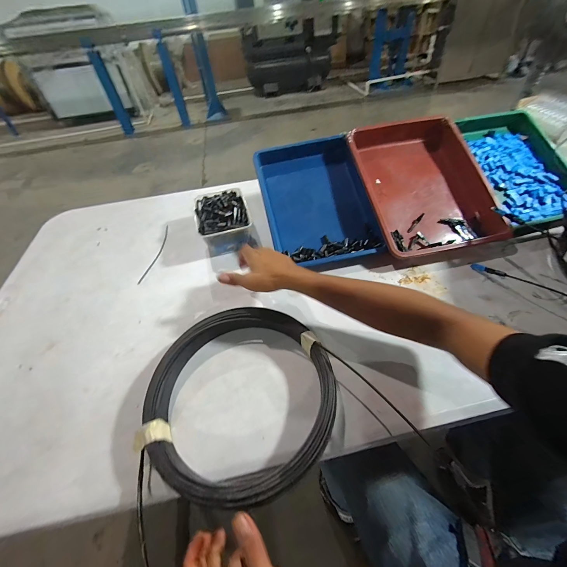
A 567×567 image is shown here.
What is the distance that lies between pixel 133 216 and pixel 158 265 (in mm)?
230

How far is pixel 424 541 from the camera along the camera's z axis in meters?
0.377

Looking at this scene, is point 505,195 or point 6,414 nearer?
point 6,414

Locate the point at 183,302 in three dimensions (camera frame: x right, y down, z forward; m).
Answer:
(-0.200, 0.038, 0.523)

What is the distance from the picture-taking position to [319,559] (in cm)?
83.8

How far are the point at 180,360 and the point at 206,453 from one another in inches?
5.28

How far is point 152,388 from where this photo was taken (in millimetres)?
367

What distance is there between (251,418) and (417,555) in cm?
29.9

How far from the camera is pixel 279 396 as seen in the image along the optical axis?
391 millimetres

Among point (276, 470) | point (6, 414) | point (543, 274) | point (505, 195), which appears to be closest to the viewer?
point (276, 470)

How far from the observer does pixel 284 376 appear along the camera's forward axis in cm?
40.9

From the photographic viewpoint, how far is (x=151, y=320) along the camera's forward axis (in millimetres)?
496

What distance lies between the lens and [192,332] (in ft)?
1.375

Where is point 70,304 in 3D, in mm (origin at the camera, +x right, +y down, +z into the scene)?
(-432, 43, 532)

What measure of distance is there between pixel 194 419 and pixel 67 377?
24.0cm

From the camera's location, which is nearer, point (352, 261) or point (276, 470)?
point (276, 470)

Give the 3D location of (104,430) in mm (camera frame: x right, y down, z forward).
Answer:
(-261, 215, 382)

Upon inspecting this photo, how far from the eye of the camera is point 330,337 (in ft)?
1.496

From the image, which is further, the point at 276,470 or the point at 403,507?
the point at 403,507

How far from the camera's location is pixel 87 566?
811 mm

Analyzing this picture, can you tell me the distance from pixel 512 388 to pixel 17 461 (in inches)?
23.72

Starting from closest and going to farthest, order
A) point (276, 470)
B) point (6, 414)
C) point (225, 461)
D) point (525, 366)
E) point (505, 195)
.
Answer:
1. point (525, 366)
2. point (276, 470)
3. point (225, 461)
4. point (6, 414)
5. point (505, 195)

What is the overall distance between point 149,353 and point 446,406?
471 mm
